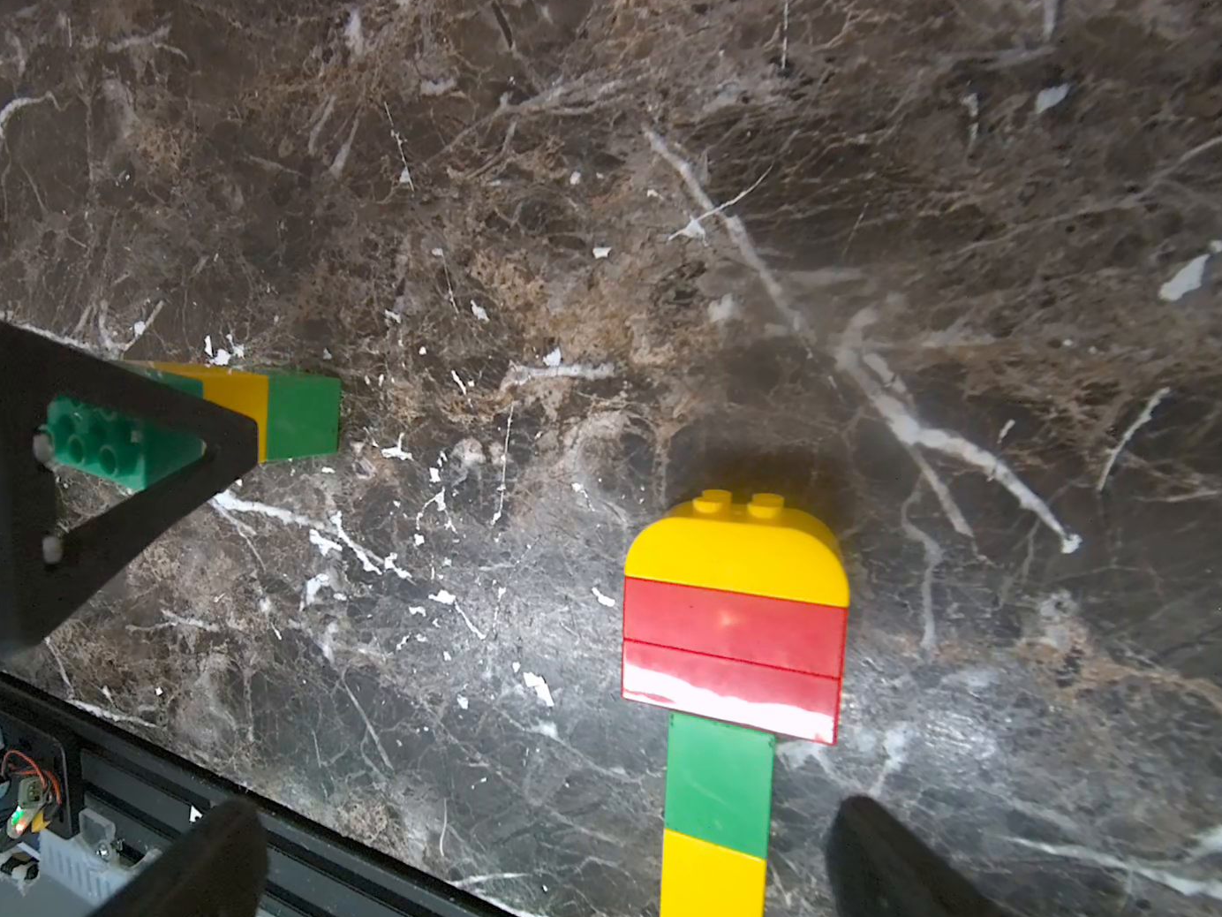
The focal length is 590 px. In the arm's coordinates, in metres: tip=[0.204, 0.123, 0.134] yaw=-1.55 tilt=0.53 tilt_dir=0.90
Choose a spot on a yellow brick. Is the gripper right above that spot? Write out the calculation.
Yellow brick: at (711, 880)
Spot straight below the gripper: (681, 630)
Offset right in the image ≈ 0.011 m
Offset up in the image ≈ -0.075 m
Image right, in the arm's axes = (cos(yaw), sin(yaw)) = (cos(-1.55), sin(-1.55)) = (0.021, -1.000)
Image up, in the arm's axes = (-sin(yaw), cos(yaw)) = (1.000, 0.021)
Move = offset right * image right + offset up * image up = 0.011 * (0.021, -1.000) + (-0.075) * (1.000, 0.021) = (-0.075, -0.013) m
Goal = tip + move = (0.204, 0.123) + (-0.075, -0.013) = (0.129, 0.110) m
Length of the move = sqrt((-0.075)^2 + (-0.013)^2) = 0.076 m
Lined up (within 0.02 m)? 0.076 >= 0.02, so no
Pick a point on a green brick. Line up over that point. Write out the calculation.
Green brick: at (717, 754)
Spot straight below the gripper: (681, 630)
Offset right in the image ≈ 0.011 m
Offset up in the image ≈ -0.035 m
Image right, in the arm's axes = (cos(yaw), sin(yaw)) = (cos(-1.55), sin(-1.55)) = (0.021, -1.000)
Image up, in the arm's axes = (-sin(yaw), cos(yaw)) = (1.000, 0.021)
Move = offset right * image right + offset up * image up = 0.011 * (0.021, -1.000) + (-0.035) * (1.000, 0.021) = (-0.035, -0.012) m
Goal = tip + move = (0.204, 0.123) + (-0.035, -0.012) = (0.169, 0.111) m
Length of the move = sqrt((-0.035)^2 + (-0.012)^2) = 0.037 m
Lined up before the move (within 0.02 m)? 0.037 >= 0.02, so no
